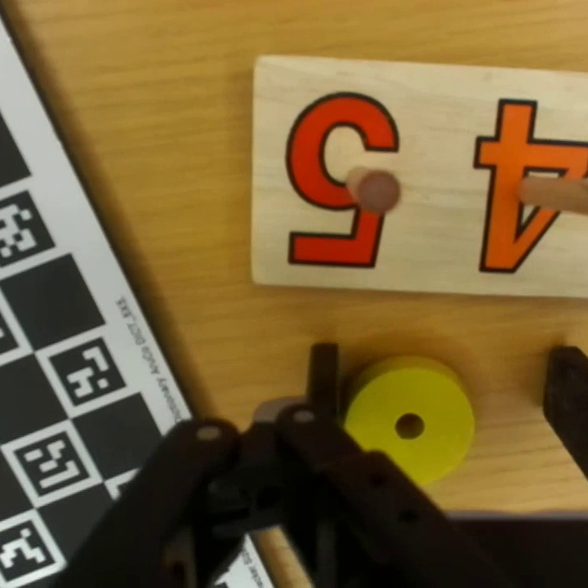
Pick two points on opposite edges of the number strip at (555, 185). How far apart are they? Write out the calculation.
Real size: about 5.3 cm
Endpoints: (550, 297), (561, 72)
Size in the image = sqrt((561 - 550)^2 + (297 - 72)^2) = 225 px
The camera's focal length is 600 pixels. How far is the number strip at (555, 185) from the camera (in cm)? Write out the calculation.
Distance from the camera = focal length * real size / size in the image = 600 * 5.3 / 225 = 14.1 cm
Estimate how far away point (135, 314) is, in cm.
15.4
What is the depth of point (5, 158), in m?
0.142
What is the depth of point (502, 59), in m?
0.147
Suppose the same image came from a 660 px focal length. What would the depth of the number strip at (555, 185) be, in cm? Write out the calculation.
Distance from the camera = focal length * real size / size in the image = 660 * 5.3 / 225 = 15.5 cm
